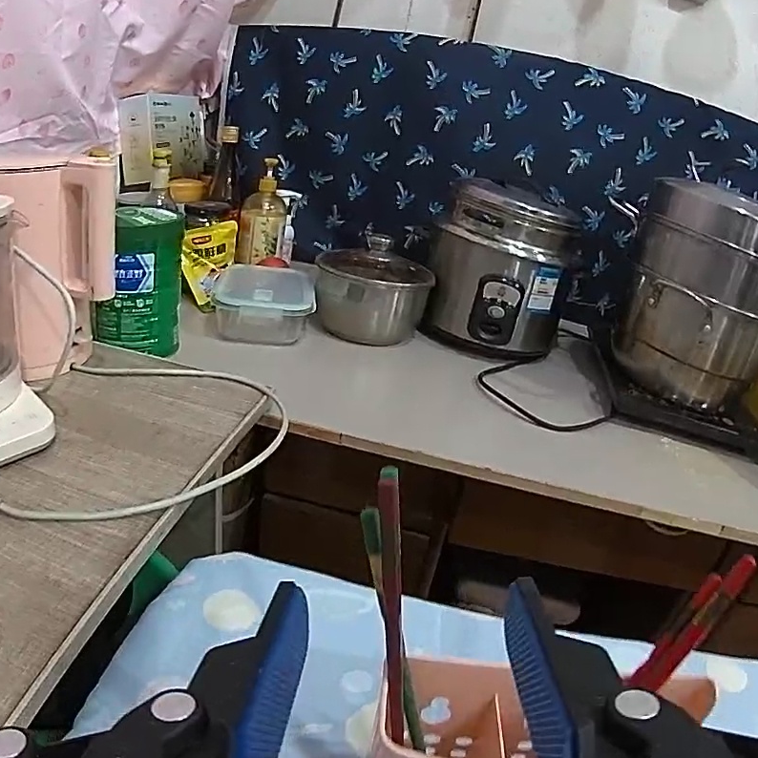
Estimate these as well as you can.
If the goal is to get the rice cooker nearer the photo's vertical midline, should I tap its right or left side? Right
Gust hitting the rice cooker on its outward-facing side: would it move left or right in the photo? Left
